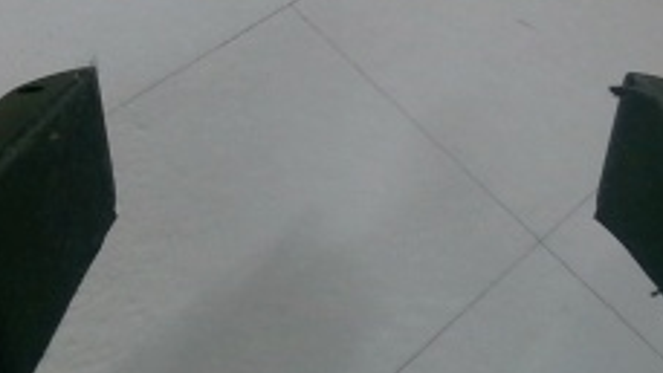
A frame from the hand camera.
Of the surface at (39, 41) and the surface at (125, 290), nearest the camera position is the surface at (125, 290).
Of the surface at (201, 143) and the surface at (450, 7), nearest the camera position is the surface at (201, 143).
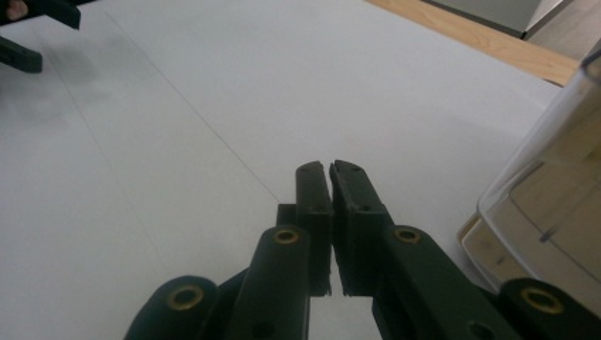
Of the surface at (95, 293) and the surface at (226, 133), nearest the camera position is the surface at (95, 293).
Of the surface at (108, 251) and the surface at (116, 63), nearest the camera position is the surface at (108, 251).
